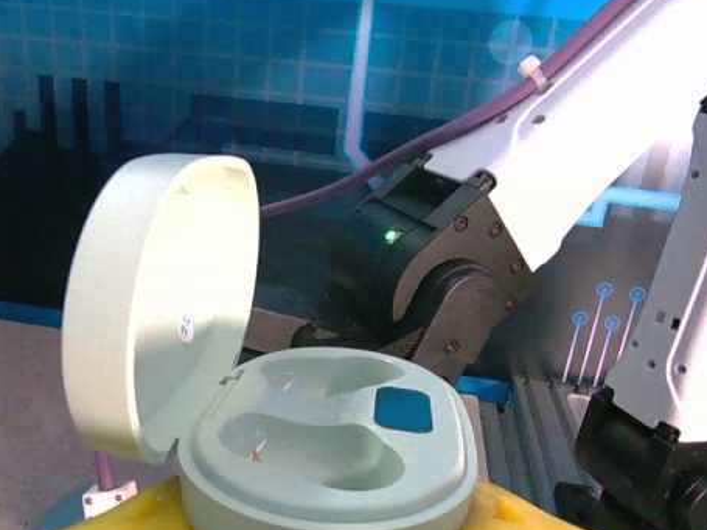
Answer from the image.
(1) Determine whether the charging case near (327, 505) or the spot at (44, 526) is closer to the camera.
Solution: the charging case near (327, 505)
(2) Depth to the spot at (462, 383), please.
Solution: ~74.9 cm
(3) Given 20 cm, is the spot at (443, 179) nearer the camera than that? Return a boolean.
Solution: false
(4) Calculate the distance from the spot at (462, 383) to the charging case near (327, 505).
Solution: ~71.0 cm
